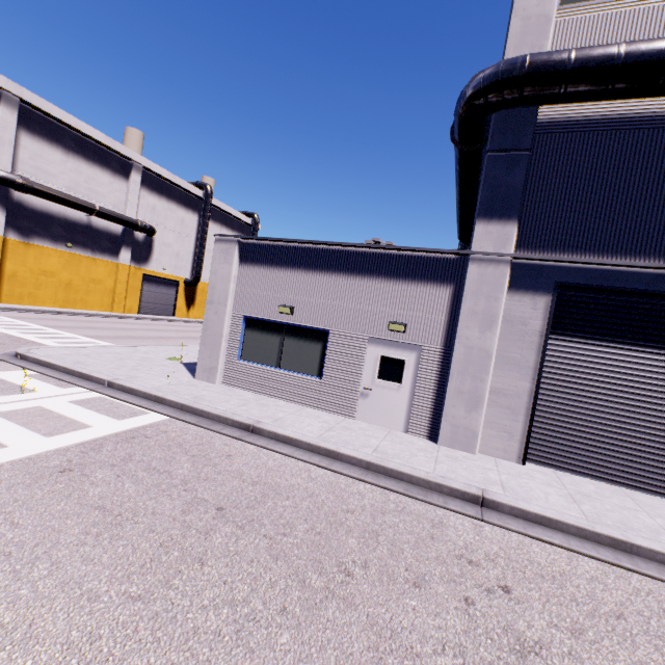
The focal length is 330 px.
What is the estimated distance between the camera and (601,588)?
14.6 feet

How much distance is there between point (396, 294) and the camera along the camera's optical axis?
9.16 metres

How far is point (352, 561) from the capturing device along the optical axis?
4.23 m

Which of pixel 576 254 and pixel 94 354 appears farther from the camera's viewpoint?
pixel 94 354

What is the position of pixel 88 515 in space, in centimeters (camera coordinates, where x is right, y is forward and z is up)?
(-315, 430, -237)

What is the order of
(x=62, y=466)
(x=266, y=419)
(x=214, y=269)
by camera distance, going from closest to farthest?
(x=62, y=466) < (x=266, y=419) < (x=214, y=269)

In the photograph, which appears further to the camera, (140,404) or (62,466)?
(140,404)

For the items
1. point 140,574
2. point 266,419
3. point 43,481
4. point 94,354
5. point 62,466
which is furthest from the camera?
point 94,354

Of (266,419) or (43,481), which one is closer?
(43,481)

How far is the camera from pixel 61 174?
2761 cm

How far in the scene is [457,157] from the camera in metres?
10.5

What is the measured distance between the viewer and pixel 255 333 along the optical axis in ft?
35.8

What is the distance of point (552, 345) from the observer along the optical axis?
8070mm

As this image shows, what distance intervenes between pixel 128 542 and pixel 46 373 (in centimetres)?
871

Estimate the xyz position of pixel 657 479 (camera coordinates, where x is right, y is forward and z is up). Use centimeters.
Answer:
(714, 732, -324)

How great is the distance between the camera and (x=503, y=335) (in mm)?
8195

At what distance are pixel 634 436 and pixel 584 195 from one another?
5587 mm

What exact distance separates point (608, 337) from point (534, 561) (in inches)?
217

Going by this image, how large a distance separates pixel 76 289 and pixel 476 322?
34.7 meters

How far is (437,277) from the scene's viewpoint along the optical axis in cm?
878

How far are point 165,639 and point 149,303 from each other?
40.0 meters

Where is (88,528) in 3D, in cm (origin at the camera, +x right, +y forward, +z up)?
(-299, 409, -241)

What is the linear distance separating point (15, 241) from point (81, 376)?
959 inches
